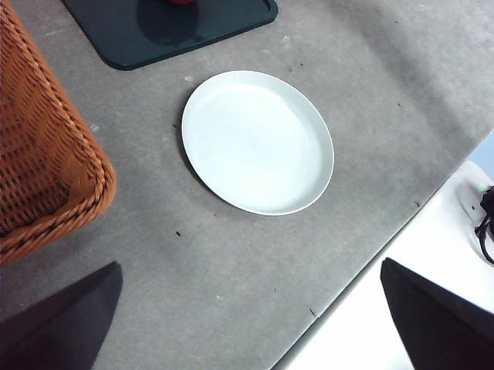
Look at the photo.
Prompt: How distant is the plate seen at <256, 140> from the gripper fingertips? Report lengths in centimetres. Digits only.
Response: 30.7

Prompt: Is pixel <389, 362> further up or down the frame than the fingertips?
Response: down

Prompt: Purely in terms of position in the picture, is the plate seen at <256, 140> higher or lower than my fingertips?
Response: higher

